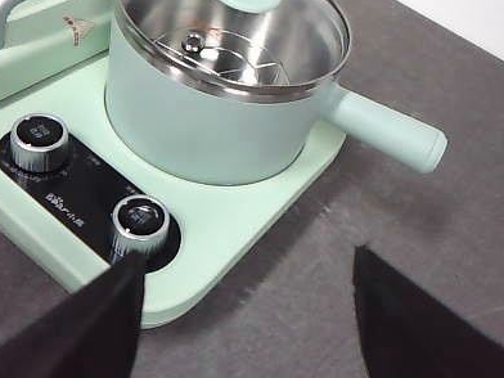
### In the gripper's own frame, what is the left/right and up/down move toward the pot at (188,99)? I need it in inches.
left by 1.4 in, then down by 1.3 in

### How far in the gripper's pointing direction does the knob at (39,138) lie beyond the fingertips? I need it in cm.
22.2 cm

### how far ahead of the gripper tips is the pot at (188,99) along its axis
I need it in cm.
21.8 cm

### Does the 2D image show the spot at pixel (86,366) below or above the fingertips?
below

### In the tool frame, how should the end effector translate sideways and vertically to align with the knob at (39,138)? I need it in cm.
left by 12.7 cm, then down by 6.0 cm

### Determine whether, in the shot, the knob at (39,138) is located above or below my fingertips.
above

